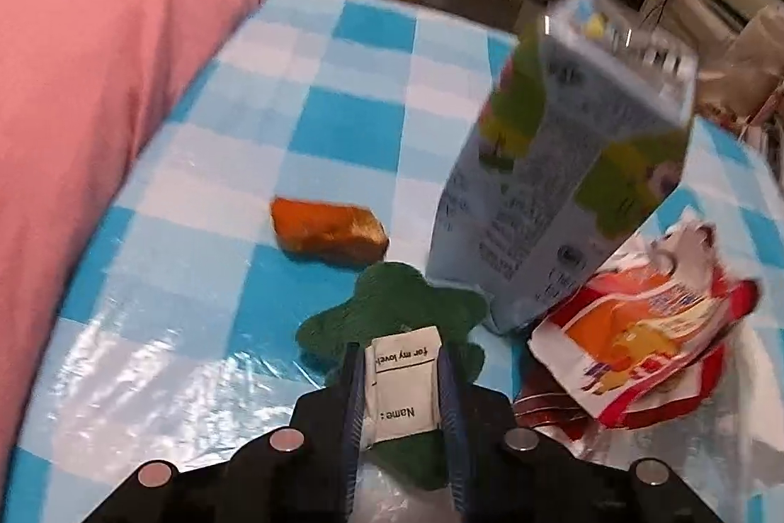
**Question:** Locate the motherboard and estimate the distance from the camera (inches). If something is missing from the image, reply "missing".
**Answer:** missing

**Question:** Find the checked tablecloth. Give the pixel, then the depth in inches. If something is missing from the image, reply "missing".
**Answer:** 273,126, 8.1 in

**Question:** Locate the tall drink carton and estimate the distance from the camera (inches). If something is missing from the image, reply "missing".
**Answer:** 563,169, 4.5 in

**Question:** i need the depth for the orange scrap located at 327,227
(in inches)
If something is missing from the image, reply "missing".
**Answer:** 6.4 in.

